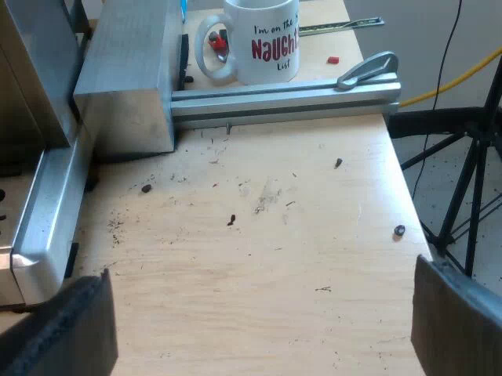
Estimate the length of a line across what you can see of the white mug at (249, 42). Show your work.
Real span ~ 11.6 cm
Edge pixels: (195, 42), (298, 42)
Apparent span = 298 - 195 = 103 px
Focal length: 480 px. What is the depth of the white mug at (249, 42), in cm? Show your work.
Depth = focal length * real span / apparent span = 480 * 11.6 / 103 = 54.1 cm
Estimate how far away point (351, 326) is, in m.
0.352
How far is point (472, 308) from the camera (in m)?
0.083
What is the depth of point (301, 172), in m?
0.465
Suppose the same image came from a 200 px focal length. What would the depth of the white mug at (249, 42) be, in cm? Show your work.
Depth = focal length * real span / apparent span = 200 * 11.6 / 103 = 22.5 cm
